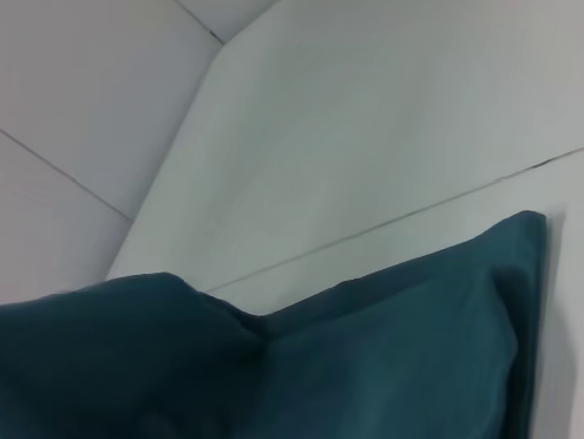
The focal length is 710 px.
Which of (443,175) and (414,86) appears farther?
(414,86)

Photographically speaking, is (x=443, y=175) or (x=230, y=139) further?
(x=230, y=139)

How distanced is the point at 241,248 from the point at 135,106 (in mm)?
499

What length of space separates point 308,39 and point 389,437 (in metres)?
0.66

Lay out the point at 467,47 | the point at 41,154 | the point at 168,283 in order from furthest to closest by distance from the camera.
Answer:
the point at 41,154, the point at 467,47, the point at 168,283

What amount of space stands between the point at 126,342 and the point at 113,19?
2.596 ft

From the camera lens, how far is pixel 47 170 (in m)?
1.02

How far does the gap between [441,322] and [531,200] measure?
0.09 metres

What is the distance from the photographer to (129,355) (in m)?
0.46

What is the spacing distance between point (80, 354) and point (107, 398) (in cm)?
3.3

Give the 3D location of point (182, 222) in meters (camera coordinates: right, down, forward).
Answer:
(-0.139, 0.004, 0.904)

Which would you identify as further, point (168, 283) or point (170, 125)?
point (170, 125)

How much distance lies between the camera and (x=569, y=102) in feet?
1.53

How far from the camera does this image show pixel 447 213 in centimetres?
49.6

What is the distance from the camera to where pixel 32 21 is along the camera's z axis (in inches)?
41.07

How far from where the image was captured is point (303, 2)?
105.4 cm

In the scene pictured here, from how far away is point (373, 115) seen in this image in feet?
2.20

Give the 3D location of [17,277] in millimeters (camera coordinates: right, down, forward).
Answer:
(-367, 78, 956)

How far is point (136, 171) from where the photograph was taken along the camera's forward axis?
1111 mm

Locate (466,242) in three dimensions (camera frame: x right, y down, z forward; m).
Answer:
(0.111, 0.015, 0.457)

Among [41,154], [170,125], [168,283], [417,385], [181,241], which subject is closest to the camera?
[417,385]

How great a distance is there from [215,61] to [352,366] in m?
0.88

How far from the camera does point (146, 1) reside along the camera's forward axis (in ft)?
3.85
